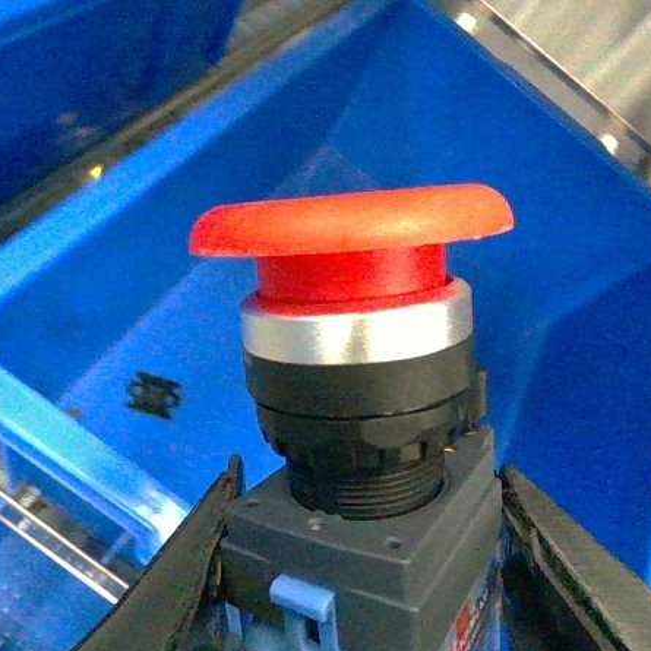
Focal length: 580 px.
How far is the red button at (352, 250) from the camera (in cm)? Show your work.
Real span ≈ 1.2 cm
Edges: (348, 195), (357, 300)
Span in the image = sqrt((357 - 348)^2 + (300 - 195)^2) = 105 px
Depth = focal length * real span / span in the image = 580 * 1.2 / 105 = 6.6 cm
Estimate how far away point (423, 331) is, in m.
0.070
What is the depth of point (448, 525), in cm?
7.5
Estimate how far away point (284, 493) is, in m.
0.083
